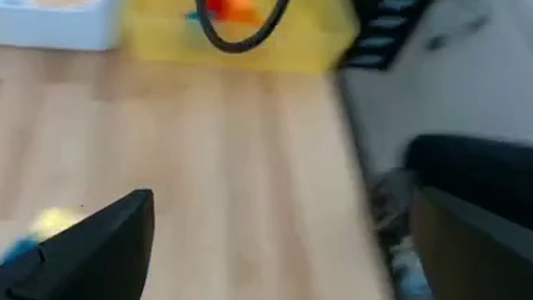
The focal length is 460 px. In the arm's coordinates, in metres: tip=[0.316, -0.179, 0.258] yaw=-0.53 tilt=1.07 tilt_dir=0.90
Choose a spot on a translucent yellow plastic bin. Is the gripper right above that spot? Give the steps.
Translucent yellow plastic bin: pixel (306, 44)
Going straight down, the gripper lands: below the picture
Offset right in the picture ≈ 0.112 m
Offset up in the picture ≈ 0.347 m
Picture right, in the arm's axes = (cos(yaw), sin(yaw)) = (cos(-0.53), sin(-0.53)) = (0.863, -0.506)
Picture up, in the arm's axes = (-sin(yaw), cos(yaw)) = (0.506, 0.863)
Move = offset right * picture right + offset up * picture up = 0.112 * (0.863, -0.506) + 0.347 * (0.506, 0.863) = (0.272, 0.243) m
New position = tip + move = (0.316, -0.179) + (0.272, 0.243) = (0.588, 0.064) m
Distance to move = sqrt(0.272^2 + 0.243^2) = 0.365 m
Lined up (within 0.02 m)? 0.365 >= 0.02, so no
